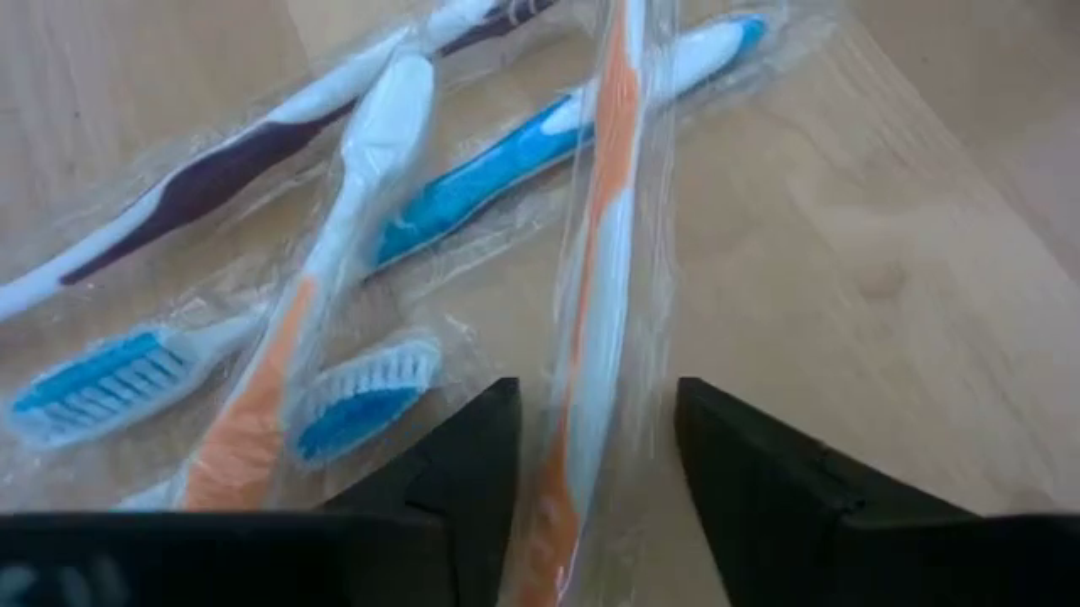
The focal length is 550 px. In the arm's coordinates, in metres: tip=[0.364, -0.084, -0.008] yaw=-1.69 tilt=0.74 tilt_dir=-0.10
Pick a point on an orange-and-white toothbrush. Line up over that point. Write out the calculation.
Orange-and-white toothbrush: pixel (603, 253)
Spot straight below the gripper: (595, 398)
Offset right in the picture: about 0.001 m
Offset up in the picture: about 0.024 m
Picture right, in the arm's axes = (cos(yaw), sin(yaw)) = (cos(-1.69), sin(-1.69)) = (-0.119, -0.993)
Picture up, in the arm's axes = (-sin(yaw), cos(yaw)) = (0.993, -0.119)
Move = offset right * picture right + offset up * picture up = 0.001 * (-0.119, -0.993) + 0.024 * (0.993, -0.119) = (0.024, -0.004) m
Target = tip + move = (0.364, -0.084) + (0.024, -0.004) = (0.388, -0.088) m
Distance to move = sqrt(0.024^2 + (-0.004)^2) = 0.024 m
Already lined up (within 0.02 m)? 0.024 >= 0.02, so no
